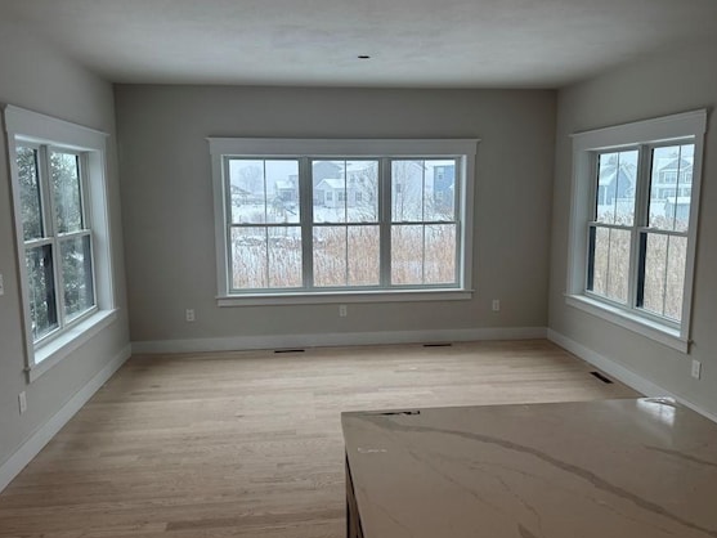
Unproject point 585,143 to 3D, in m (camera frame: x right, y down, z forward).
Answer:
(2.05, -1.14, 4.69)

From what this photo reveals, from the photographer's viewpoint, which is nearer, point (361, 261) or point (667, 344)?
point (667, 344)

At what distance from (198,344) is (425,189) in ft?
9.05

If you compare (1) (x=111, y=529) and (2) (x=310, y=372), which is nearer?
(1) (x=111, y=529)

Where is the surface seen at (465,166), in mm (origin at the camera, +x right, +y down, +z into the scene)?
(1076, -1030, 5210)

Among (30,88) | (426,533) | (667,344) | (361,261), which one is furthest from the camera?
(361,261)

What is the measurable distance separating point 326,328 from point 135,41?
3.07 meters

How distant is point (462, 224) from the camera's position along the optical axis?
5317mm

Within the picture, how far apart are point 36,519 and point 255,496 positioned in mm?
1044

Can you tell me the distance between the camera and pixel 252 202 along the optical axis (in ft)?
16.7

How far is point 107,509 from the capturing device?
259 cm

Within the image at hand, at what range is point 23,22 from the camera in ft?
9.66

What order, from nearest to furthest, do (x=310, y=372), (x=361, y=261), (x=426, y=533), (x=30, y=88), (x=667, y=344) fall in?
(x=426, y=533)
(x=30, y=88)
(x=667, y=344)
(x=310, y=372)
(x=361, y=261)

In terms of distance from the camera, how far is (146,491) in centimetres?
274

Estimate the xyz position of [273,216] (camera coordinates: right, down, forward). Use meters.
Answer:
(-0.84, -0.52, 5.13)

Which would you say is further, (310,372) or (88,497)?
(310,372)

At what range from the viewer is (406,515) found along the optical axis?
3.48ft

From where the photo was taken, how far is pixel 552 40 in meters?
3.36

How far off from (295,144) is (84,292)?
226 cm

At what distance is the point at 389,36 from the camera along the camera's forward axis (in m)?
3.26

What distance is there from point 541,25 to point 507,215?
8.22ft

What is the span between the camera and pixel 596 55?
3.77 metres

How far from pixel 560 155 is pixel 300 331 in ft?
10.3
